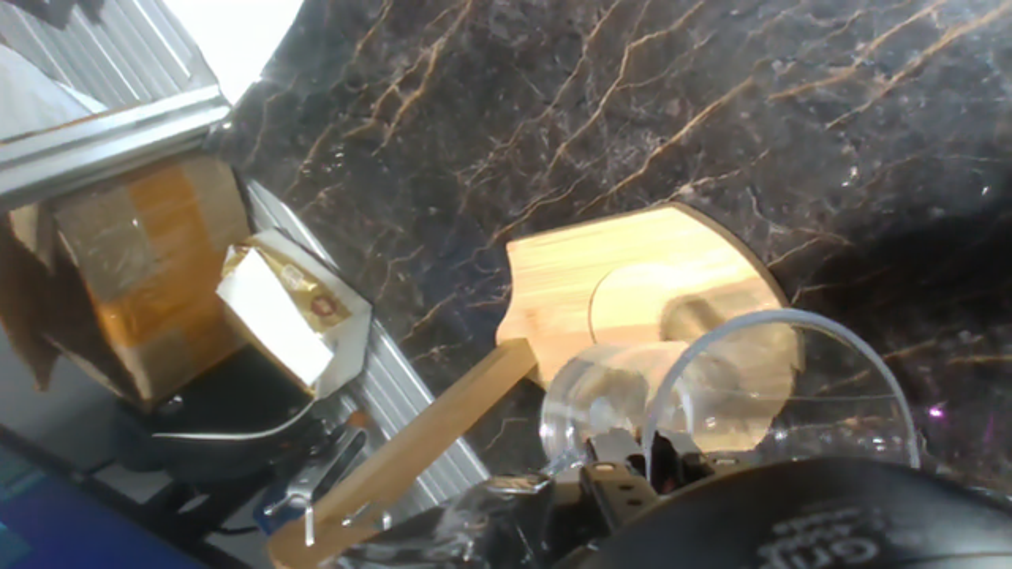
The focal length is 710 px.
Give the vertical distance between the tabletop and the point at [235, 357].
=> approx. 2.1 in
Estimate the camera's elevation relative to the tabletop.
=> approx. 12.9 in
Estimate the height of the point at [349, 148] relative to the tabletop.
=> approx. 0.0 in
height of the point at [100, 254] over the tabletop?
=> approx. 4.9 in
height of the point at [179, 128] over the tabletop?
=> approx. 1.9 in
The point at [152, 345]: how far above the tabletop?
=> approx. 4.4 in
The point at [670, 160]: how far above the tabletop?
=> approx. 0.0 in
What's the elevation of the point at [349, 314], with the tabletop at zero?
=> approx. 0.8 in
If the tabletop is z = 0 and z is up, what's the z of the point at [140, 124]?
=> approx. 2.9 in
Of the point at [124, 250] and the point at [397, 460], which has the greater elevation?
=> the point at [397, 460]
